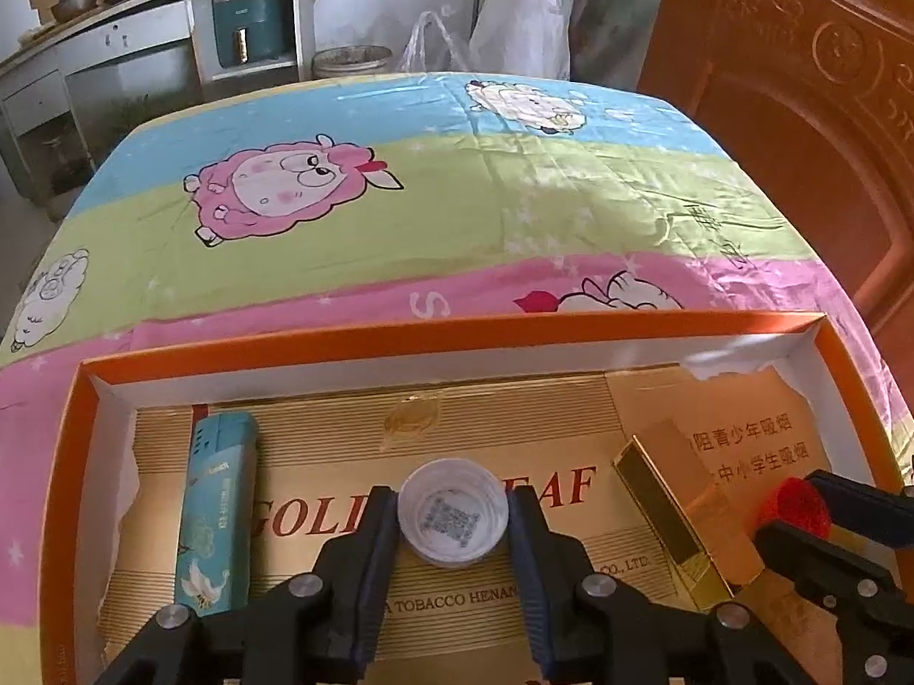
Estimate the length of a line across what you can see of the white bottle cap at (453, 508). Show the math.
Real span ≈ 3.1 cm
Edges: (453, 458), (453, 568)
Apparent span = 568 − 458 = 110 px
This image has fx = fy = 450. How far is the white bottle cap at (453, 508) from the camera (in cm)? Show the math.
Depth = focal length × real span ÷ apparent span = 450 × 3.1 ÷ 110 = 12.7 cm
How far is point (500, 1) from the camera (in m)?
0.91
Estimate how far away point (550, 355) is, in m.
0.15
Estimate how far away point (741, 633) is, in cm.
5.9
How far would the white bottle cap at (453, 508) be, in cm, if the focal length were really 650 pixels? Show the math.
Depth = focal length × real span ÷ apparent span = 650 × 3.1 ÷ 110 = 18.3 cm
